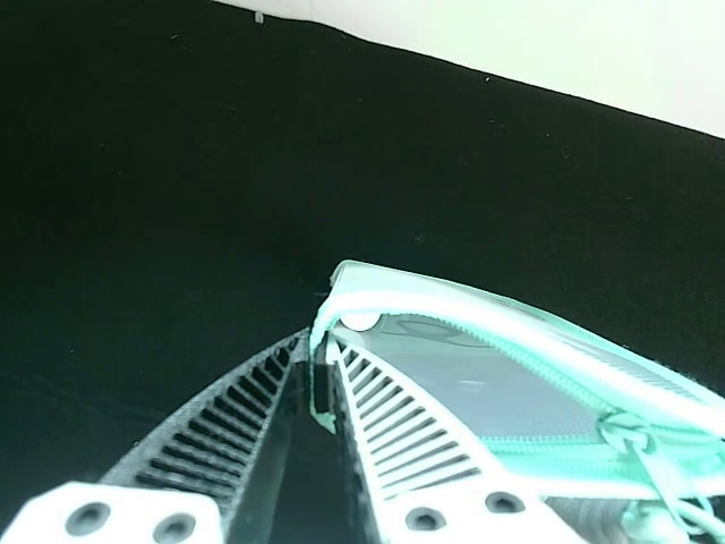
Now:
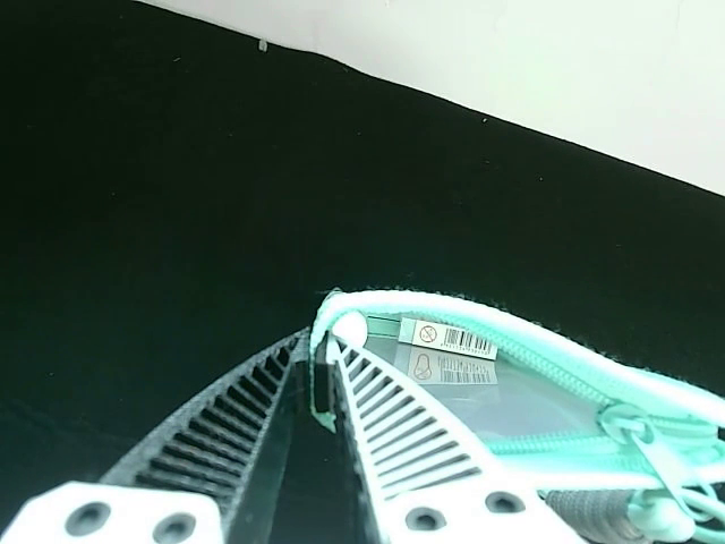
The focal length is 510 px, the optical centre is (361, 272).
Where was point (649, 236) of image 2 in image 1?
[662, 187]
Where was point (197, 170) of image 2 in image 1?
[201, 146]
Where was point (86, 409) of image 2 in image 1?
[107, 384]
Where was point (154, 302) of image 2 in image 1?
[167, 277]
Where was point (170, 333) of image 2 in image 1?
[184, 307]
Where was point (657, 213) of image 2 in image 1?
[669, 164]
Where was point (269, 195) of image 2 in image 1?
[273, 167]
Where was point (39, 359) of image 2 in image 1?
[59, 338]
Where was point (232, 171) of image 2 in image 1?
[236, 145]
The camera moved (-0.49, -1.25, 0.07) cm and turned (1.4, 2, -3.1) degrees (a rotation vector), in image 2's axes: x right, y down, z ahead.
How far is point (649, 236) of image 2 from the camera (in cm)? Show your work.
In image 1: (662, 187)
Lens distortion: small
With the camera's turn undone = (662, 187) rotated by (-1.4, -2, 3.1) degrees = (641, 217)
Shift in y = 217 − 236 = -19 px
Pixels from centre = 217 − 272 = -55 px
Depth = (focal length × move down − pixels from centre × move ahead) ÷ shift = (510 × (-1.25) − (-55) × 0.07) ÷ (-19) = (-637.5 − (-3.85)) ÷ (-19) = -633.65 ÷ (-19) = 33.4 cm
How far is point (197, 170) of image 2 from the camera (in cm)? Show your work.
In image 1: (201, 146)
Lens distortion: small
With the camera's turn undone = (201, 146) rotated by (-1.4, -2, 3.1) degrees = (189, 149)
Shift in y = 149 − 170 = -21 px
Pixels from centre = 149 − 272 = -123 px
Depth = (focal length × move down − pixels from centre × move ahead) ÷ shift = (510 × (-1.25) − (-123) × 0.07) ÷ (-21) = (-637.5 − (-8.61)) ÷ (-21) = -628.89 ÷ (-21) = 29.9 cm
